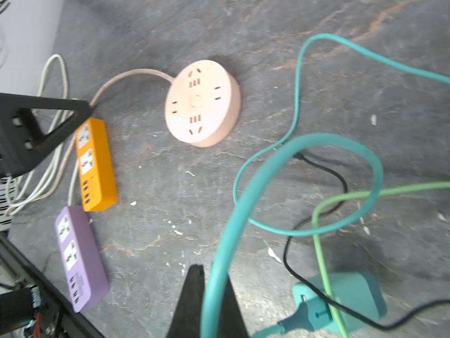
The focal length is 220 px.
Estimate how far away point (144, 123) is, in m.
0.370
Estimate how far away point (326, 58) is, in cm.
23.0
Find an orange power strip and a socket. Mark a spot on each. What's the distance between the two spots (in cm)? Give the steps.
Orange power strip: at (91, 137), depth ~ 39.6 cm
Socket: at (89, 286), depth ~ 33.0 cm
Offset in the image plane ~ 21.0 cm
Depth offset = 39.6 - 33.0 = 6.6 cm
Straight-line distance = sqrt(offset in the image plane**2 + depth offset**2) = sqrt(21.0**2 + 6.6**2) = 22.0 cm
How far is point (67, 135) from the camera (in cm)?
22.5
